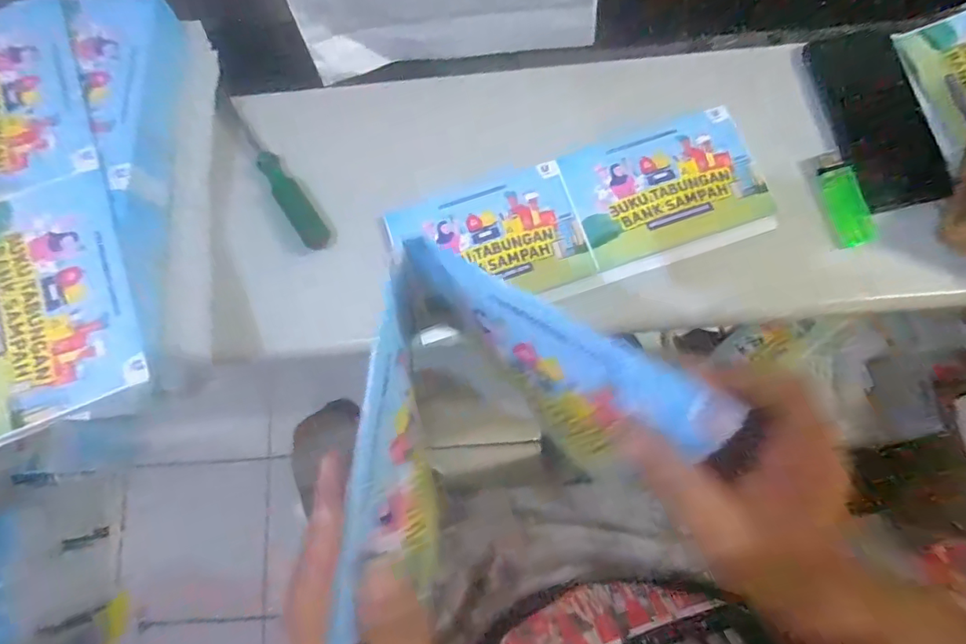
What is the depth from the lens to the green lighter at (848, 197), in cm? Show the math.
Edge pixels: (826, 155), (859, 246)
Real span across the view: about 7.9 cm
Apparent span = sqrt((859 - 826)^2 + (246 - 155)^2) = 97 px
Focal length: about 510 px
Distance = focal length * real span / apparent span = 510 * 7.9 / 97 = 41.5 cm
